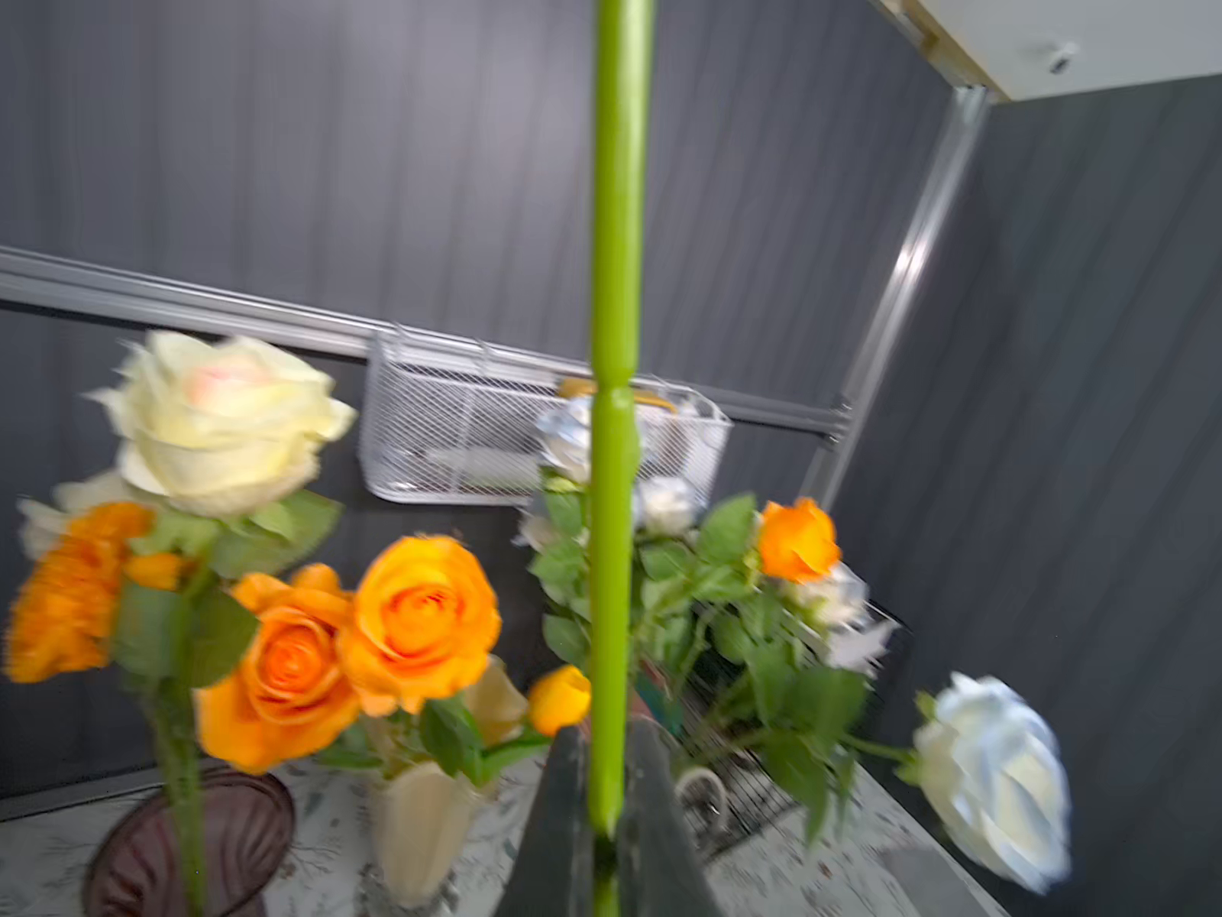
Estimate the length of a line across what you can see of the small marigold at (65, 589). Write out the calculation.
Physical size: about 3.7 cm
Edges: (29, 578), (116, 605)
Size in the image = sqrt((116 - 29)^2 + (605 - 578)^2) = 91 px
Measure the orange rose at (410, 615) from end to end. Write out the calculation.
Physical size: about 6.4 cm
Edges: (381, 555), (451, 696)
Size in the image = sqrt((451 - 381)^2 + (696 - 555)^2) = 157 px
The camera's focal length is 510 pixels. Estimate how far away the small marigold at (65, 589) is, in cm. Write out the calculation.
Depth = focal length * physical size / size in the image = 510 * 3.7 / 91 = 20.7 cm
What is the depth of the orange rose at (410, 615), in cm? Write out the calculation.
Depth = focal length * physical size / size in the image = 510 * 6.4 / 157 = 20.8 cm
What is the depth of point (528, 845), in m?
0.07
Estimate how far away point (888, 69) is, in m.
0.65
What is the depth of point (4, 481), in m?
0.40
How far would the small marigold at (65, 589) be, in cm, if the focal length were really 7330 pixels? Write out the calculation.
Depth = focal length * physical size / size in the image = 7330 * 3.7 / 91 = 298.0 cm
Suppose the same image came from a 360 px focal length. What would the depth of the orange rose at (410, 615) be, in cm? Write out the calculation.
Depth = focal length * physical size / size in the image = 360 * 6.4 / 157 = 14.7 cm
